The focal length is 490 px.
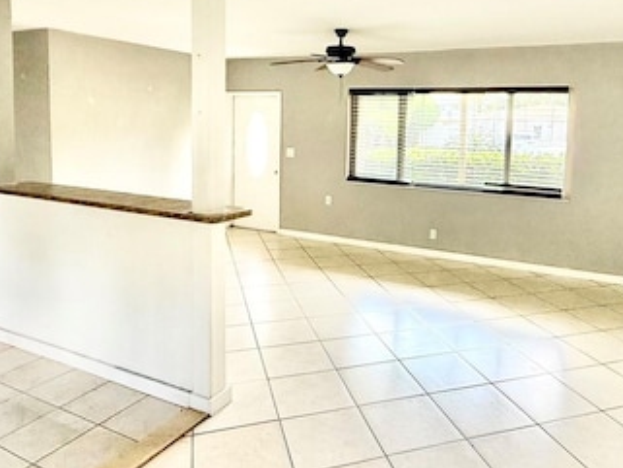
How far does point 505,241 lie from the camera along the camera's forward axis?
17.2 feet

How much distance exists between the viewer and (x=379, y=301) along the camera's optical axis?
4.48 metres

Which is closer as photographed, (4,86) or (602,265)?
(4,86)

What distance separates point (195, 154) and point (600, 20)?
130 inches

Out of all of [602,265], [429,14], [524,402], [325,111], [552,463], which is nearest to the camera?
[552,463]

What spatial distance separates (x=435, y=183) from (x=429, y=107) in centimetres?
90

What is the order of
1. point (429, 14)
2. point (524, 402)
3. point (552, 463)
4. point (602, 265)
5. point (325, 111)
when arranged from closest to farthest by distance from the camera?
point (552, 463) → point (524, 402) → point (429, 14) → point (602, 265) → point (325, 111)

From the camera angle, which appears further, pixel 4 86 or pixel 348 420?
pixel 4 86

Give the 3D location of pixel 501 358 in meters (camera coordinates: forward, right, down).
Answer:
(3.40, 1.34, 0.83)

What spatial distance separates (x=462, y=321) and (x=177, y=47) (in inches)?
176

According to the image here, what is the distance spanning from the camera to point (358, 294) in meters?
4.67

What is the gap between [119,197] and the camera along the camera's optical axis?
3.23m

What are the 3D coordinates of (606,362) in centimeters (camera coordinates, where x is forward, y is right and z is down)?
(328, 203, 85)

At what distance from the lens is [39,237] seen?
11.5 ft

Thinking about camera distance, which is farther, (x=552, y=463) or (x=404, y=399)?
(x=404, y=399)

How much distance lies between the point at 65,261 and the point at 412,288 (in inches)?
116

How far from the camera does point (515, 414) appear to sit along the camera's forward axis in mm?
2777

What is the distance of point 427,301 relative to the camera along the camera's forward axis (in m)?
4.46

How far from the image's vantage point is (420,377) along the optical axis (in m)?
3.20

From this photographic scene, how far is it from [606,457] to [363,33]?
3.70 m

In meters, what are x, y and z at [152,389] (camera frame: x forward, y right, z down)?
(3.12, -0.89, 0.86)

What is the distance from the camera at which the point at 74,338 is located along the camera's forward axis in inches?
136

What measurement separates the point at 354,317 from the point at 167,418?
1.71 m
